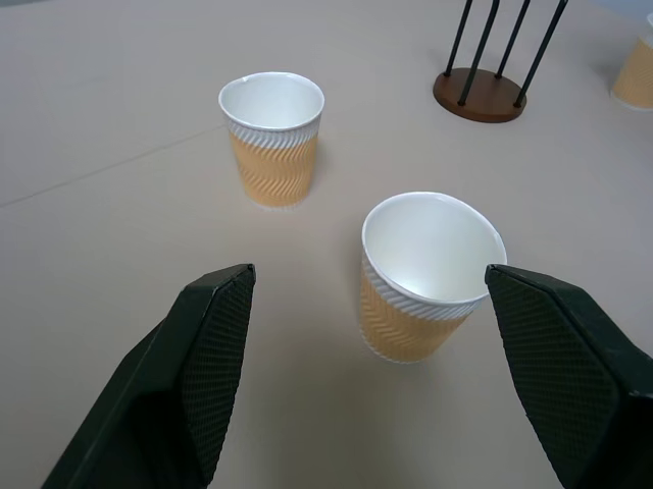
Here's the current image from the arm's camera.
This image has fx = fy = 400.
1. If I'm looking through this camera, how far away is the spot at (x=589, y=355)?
About 6.4 centimetres.
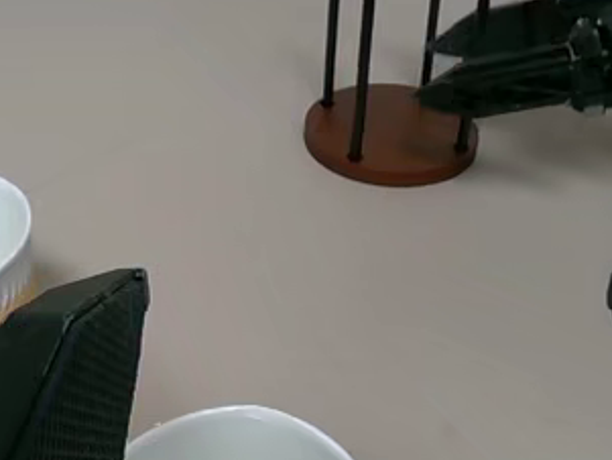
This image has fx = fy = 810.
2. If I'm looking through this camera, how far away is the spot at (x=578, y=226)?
About 40.0 centimetres.
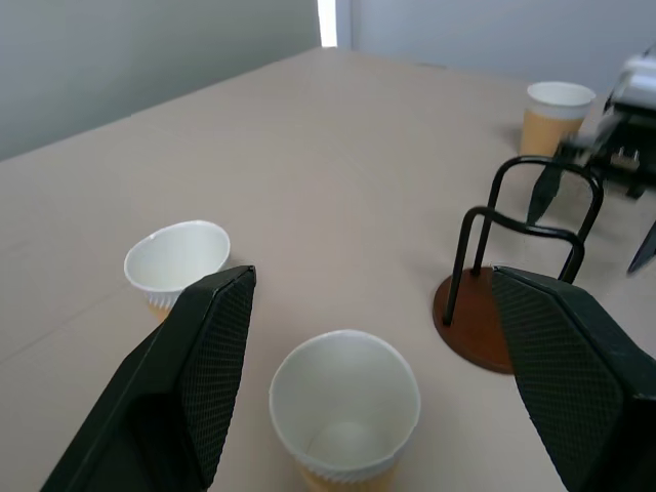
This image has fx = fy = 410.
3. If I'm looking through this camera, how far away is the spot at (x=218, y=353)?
About 7.4 centimetres.
